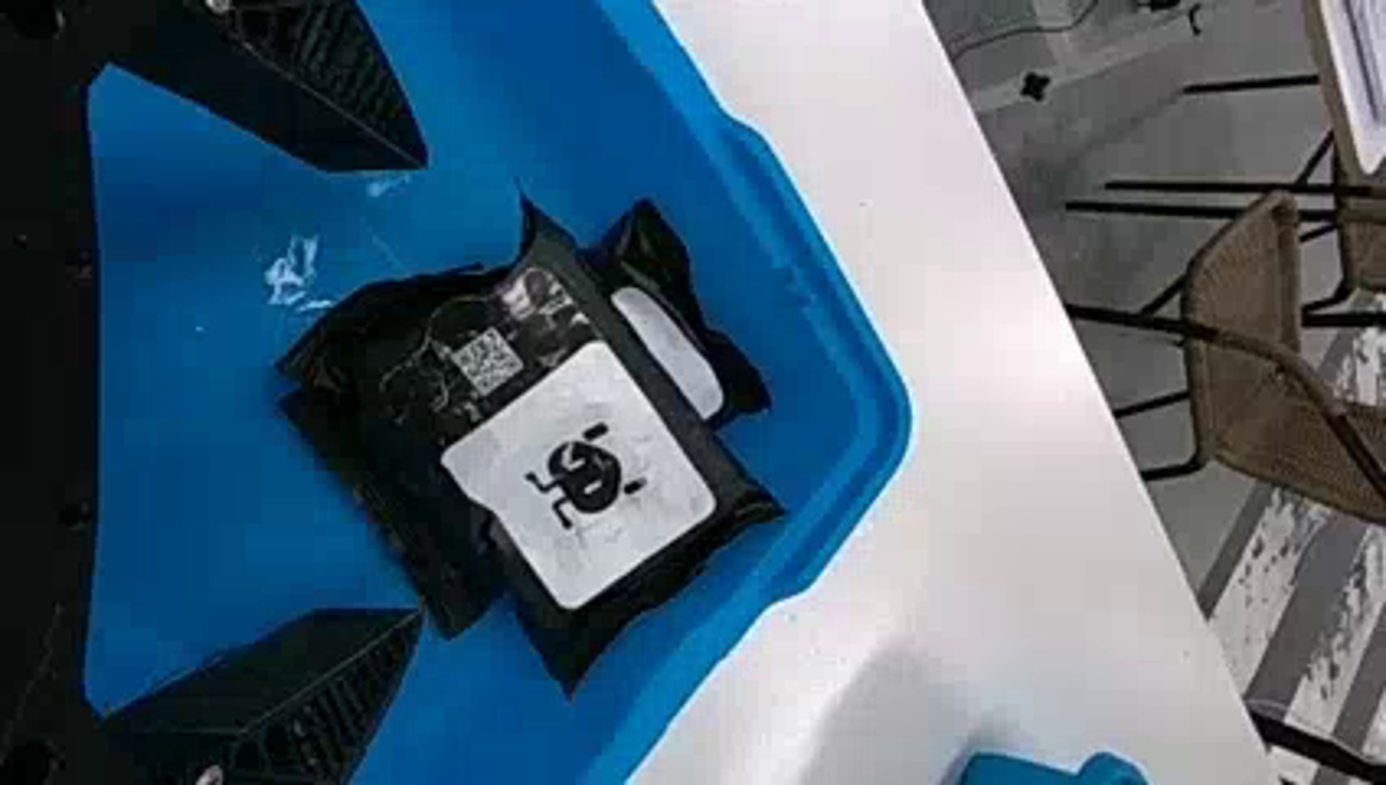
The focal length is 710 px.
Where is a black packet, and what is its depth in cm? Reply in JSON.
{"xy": [406, 387], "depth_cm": 19.1}
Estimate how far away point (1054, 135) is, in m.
1.66
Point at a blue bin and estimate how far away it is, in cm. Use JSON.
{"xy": [570, 116], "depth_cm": 22.6}
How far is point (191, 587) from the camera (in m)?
0.20
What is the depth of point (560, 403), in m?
0.20
